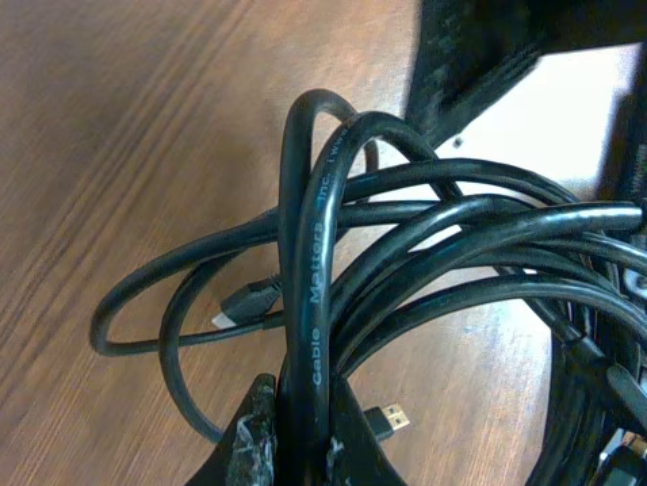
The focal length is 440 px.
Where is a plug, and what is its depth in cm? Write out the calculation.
Location: (247, 305)
Endpoints: (242, 287), (253, 320)
Size in pixels = sqrt((253 - 242)^2 + (320 - 287)^2) = 35 px
Actual size: about 2.1 cm
Depth = focal length * actual size / size in pixels = 440 * 2.1 / 35 = 26.4 cm
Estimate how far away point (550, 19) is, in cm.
16.8
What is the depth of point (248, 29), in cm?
31.6
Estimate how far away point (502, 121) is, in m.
0.35
